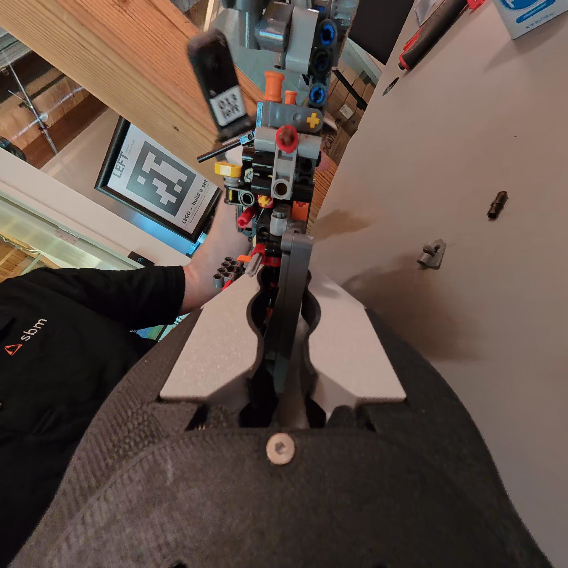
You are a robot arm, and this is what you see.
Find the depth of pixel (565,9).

~7.1 inches.

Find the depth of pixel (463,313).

~5.1 inches.

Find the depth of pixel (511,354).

~4.1 inches.

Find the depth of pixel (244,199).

~4.9 inches.

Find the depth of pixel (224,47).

~9.7 inches.

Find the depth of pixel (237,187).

~4.5 inches.

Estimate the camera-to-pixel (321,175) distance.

~23.2 inches.

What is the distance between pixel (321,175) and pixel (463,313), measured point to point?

~21.3 inches.

